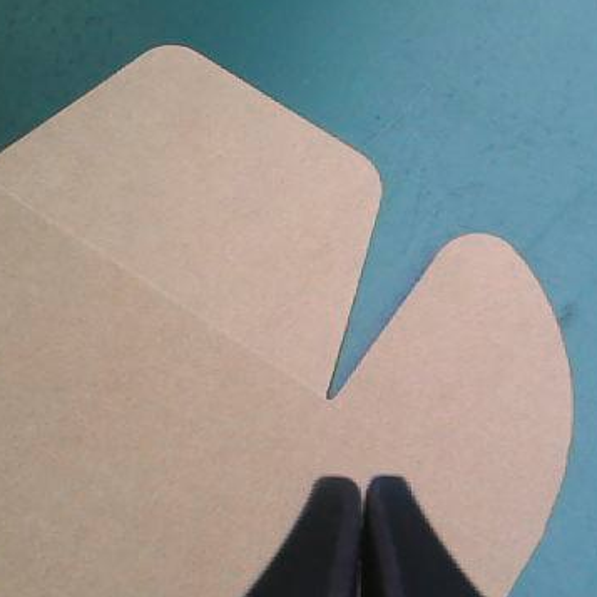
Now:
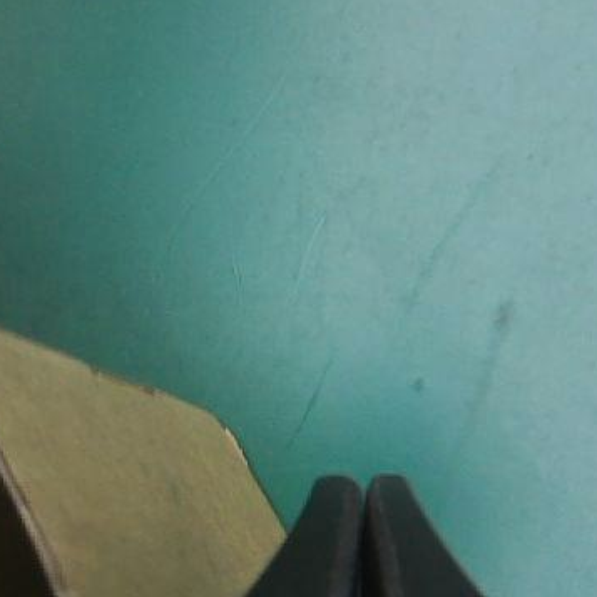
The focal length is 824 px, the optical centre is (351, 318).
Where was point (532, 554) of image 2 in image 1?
[559, 509]
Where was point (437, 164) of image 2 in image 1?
[535, 182]
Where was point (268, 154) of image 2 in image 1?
[399, 147]
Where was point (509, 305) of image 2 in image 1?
[574, 306]
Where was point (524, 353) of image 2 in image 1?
[579, 347]
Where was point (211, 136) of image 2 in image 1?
[355, 124]
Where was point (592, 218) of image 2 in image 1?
out of view
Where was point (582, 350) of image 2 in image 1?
out of view
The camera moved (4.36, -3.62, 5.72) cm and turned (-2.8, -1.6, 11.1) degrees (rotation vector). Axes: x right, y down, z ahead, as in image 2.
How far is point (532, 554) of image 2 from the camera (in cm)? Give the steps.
Same point in image 1: (559, 509)
Lens distortion: small
Corrected for the turn = (559, 509) rotated by (2.8, 1.6, -11.1) degrees = (611, 423)
Parallax in y = 423 - 554 = -131 px
Pixels from centre = 423 - 318 = 105 px
Depth = (focal length × move down - pixels from centre × move ahead) / parallax = (824 × (-3.62) - 105 × 5.72) / (-131) = (-2982.88 - 600.6) / (-131) = -3583.48 / (-131) = 27.4 cm
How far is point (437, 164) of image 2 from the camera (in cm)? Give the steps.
Same point in image 1: (535, 182)
Lens distortion: small
Corrected for the turn = (535, 182) rotated by (2.8, 1.6, -11.1) degrees = (527, 104)
Parallax in x = 527 - 437 = 90 px
Pixels from centre = 527 - 351 = 176 px
Depth = (focal length × move right - pixels from centre × move ahead) / parallax = (824 × 4.36 - 176 × 5.72) / 90 = (3592.64 - 1006.72) / 90 = 2585.92 / 90 = 28.7 cm
